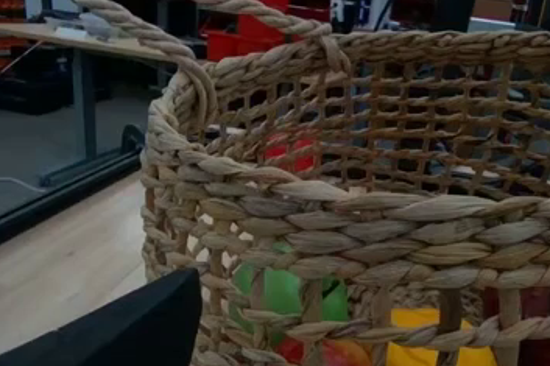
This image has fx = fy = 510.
the basket @ column 430, row 165 horizontal side vs hand = right
the basket @ column 430, row 165 observed depth (meters) = 0.397
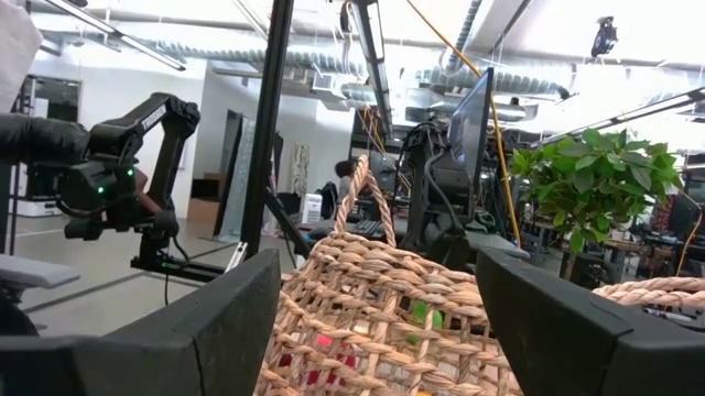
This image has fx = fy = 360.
the basket @ column 380, row 333 observed depth (meters) = 0.209
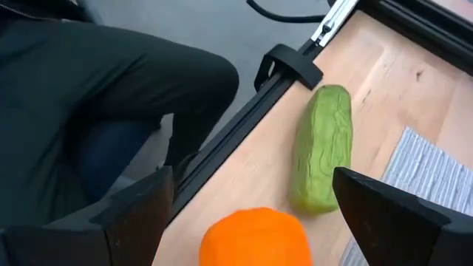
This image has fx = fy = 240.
the orange observed depth (meters) = 0.114
